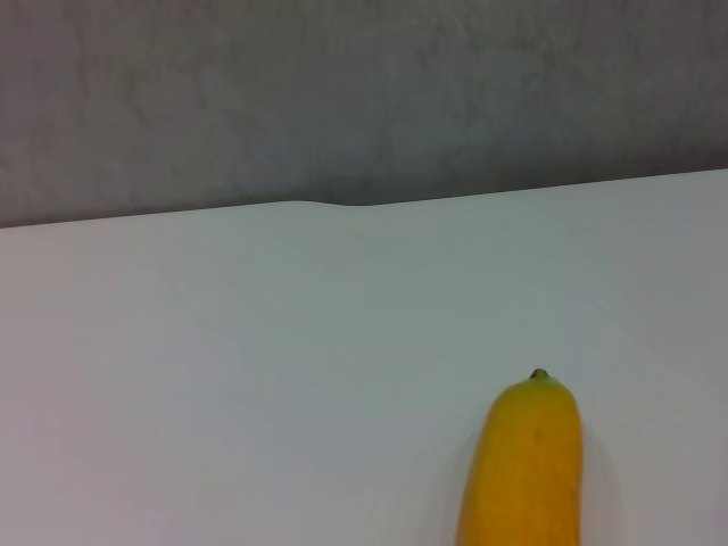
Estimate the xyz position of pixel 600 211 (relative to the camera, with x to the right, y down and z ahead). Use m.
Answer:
(0.160, -0.043, 0.458)

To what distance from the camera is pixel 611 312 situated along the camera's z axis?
36.8 cm

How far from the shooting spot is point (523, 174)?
1.721ft

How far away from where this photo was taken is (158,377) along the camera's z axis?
332mm

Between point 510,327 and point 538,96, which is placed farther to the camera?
point 538,96

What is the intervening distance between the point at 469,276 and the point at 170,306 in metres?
0.168

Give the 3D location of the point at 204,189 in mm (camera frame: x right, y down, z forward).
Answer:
(-101, -58, 462)

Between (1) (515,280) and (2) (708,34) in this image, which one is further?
(2) (708,34)

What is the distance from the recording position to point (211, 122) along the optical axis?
444 millimetres

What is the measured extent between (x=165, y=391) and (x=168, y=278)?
95 millimetres

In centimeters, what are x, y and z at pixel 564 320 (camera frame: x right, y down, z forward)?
(10.9, 2.3, 36.3)

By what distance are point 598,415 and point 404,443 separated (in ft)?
0.285

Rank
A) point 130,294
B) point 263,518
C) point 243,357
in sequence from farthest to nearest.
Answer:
1. point 130,294
2. point 243,357
3. point 263,518

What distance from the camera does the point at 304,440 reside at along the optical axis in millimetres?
297

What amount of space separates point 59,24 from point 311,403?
0.882ft

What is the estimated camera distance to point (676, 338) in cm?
35.0

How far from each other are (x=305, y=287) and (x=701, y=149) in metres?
0.352

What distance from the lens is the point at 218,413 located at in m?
0.311

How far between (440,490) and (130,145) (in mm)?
294

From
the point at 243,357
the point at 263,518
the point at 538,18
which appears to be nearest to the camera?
the point at 263,518

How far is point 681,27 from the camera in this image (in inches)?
19.54

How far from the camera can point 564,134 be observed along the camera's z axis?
0.516 m
